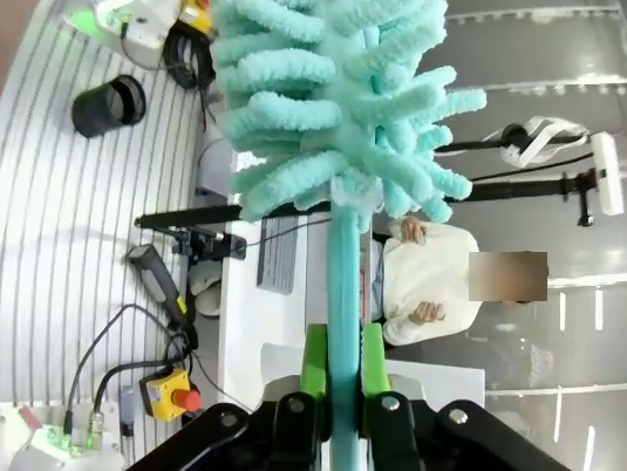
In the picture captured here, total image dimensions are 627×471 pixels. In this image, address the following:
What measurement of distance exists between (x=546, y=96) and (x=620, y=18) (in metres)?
0.952

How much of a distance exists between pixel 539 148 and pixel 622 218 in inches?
63.06

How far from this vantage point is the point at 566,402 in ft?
6.925

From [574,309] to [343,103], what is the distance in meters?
2.638

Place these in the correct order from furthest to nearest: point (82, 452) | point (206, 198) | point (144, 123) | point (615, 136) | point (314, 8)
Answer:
1. point (615, 136)
2. point (206, 198)
3. point (144, 123)
4. point (82, 452)
5. point (314, 8)

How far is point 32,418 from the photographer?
1.541ft

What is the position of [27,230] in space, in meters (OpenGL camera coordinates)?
(-0.409, 0.007, -0.513)

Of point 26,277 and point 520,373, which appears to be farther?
point 520,373

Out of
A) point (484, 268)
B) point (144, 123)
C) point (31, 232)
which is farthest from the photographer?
point (484, 268)

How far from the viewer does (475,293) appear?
5.042ft

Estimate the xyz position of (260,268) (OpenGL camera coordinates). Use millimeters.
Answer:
(-112, -71, -895)

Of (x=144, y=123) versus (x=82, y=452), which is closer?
(x=82, y=452)

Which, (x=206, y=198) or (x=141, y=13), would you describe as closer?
(x=141, y=13)

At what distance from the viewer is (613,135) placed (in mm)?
2203

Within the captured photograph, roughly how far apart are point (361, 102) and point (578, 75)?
2.999m

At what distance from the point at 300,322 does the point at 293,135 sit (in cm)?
97.6

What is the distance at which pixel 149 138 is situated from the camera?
0.748 m

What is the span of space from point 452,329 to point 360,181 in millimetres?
1661

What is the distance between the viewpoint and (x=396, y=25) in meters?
0.111

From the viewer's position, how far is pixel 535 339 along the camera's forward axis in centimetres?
226.4

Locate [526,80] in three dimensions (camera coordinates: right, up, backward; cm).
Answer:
(142.7, 104.0, -247.3)

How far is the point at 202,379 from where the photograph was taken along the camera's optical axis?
2.619 feet

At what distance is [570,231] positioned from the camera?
2274 mm
